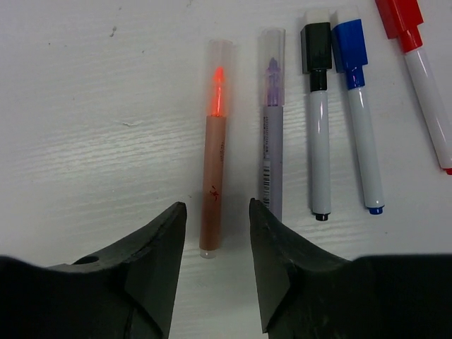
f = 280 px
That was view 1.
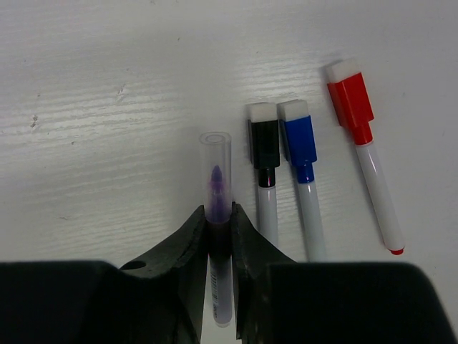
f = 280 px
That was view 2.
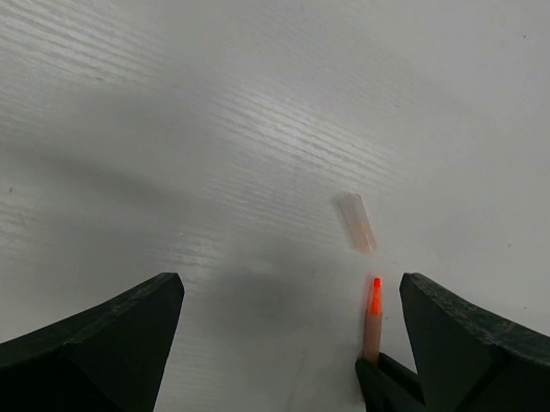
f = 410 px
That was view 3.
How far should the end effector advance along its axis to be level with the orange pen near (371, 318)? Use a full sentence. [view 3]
Along the tool axis, the orange pen near (371, 318) sits beyond the tool tip by 5.6 cm.
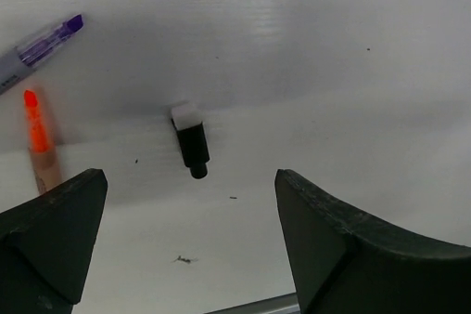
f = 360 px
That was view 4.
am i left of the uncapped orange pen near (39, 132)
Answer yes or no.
No
